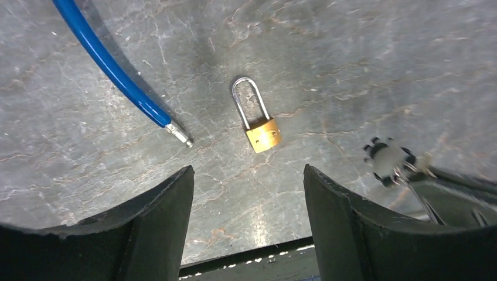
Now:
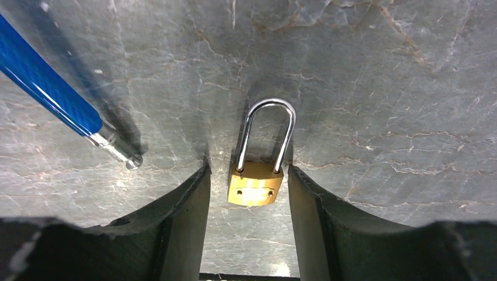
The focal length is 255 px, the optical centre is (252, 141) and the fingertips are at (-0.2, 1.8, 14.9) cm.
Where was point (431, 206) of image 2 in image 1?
[385, 119]
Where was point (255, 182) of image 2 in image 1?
[259, 130]
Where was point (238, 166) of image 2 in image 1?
[247, 127]
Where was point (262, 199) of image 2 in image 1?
[271, 140]
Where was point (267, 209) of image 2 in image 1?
[279, 159]
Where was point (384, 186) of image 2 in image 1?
[342, 114]
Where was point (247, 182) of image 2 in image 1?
[256, 132]
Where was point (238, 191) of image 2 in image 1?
[256, 140]
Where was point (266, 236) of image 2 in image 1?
[291, 187]
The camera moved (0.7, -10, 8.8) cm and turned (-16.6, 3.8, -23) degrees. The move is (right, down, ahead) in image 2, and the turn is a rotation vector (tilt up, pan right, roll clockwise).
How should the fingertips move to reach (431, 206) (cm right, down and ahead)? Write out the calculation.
Same point in image 1: (385, 119)
Lens distortion: small
Without the rotation = (385, 119) rotated by (16.6, -3.8, 23) degrees = (382, 97)
Disparity in y = 97 - 206 = -109 px
Pixels from centre = 97 - 141 = -44 px
Depth = (focal length × move down - pixels from centre × move ahead) / disparity = (255 × (-10) - (-44) × 8.8) / (-109) = (-2550 - (-387.2)) / (-109) = -2162.8 / (-109) = 19.8 cm
Right of the camera ≈ 14.0 cm
Down from the camera ≈ 5.2 cm
Offset = (right, down, depth) - fingertips = (14.0, 5.2, 19.8) - (-0.2, 1.8, 14.9) = (14.2, 3.4, 4.9) cm
If I closed now, would that point be between the fingertips? no
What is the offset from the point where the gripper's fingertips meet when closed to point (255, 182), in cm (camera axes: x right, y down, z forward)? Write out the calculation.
Same point in image 1: (259, 130)
Lens distortion: small
Without the rotation = (259, 130) rotated by (16.6, -3.8, 23) degrees = (262, 55)
Disparity in y = 55 - 182 = -127 px
Pixels from centre = 55 - 141 = -86 px
Depth = (focal length × move down - pixels from centre × move ahead) / disparity = (255 × (-10) - (-86) × 8.8) / (-127) = (-2550 - (-756.8)) / (-127) = -1793.2 / (-127) = 14.1 cm
Right of the camera = (x - centre x) × depth / focal length = (255 - 252) × 14.1 / 255 = 0.2 cm
Down from the camera = (y - centre y) × depth / focal length = (182 - 141) × 14.1 / 255 = 2.3 cm
Offset = (right, down, depth) - fingertips = (0.2, 2.3, 14.1) - (-0.2, 1.8, 14.9) = (0.4, 0.5, -0.8) cm
If I closed now, would that point be between the fingertips? yes
